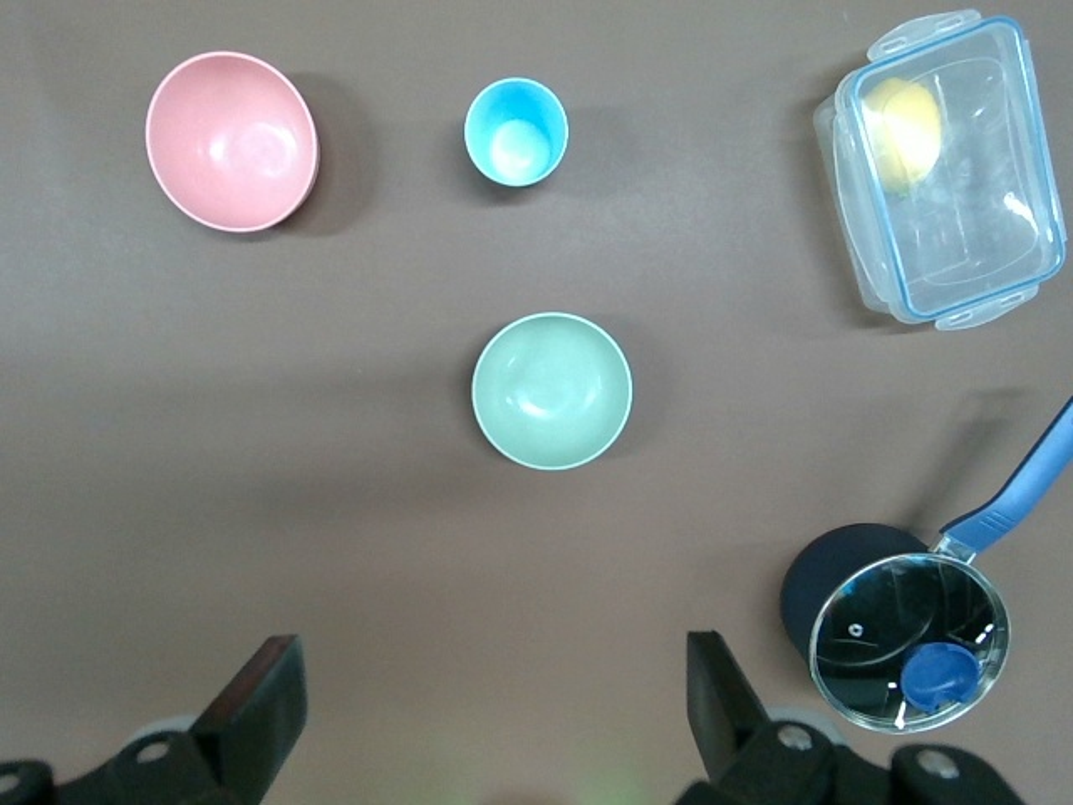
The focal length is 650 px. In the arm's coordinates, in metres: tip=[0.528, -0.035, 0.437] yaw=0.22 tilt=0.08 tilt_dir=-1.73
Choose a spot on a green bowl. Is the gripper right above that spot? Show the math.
Green bowl: at (554, 384)
Going straight down, the gripper lands at: (537, 382)
Gap right in the image ≈ 0.015 m
Gap up in the image ≈ -0.001 m
Image right, in the arm's axes = (cos(yaw), sin(yaw)) = (cos(0.22), sin(0.22)) = (0.976, 0.218)
Image up, in the arm's axes = (-sin(yaw), cos(yaw)) = (-0.218, 0.976)
Move = gap right × image right + gap up × image up = 0.015 × (0.976, 0.218) + (-0.001) × (-0.218, 0.976) = (0.015, 0.002) m
New position = tip + move = (0.528, -0.035) + (0.015, 0.002) = (0.543, -0.033) m
Distance to move = √(0.015² + 0.002²) = 0.015 m
Lined up (within 0.02 m)? 0.015 < 0.02, so yes
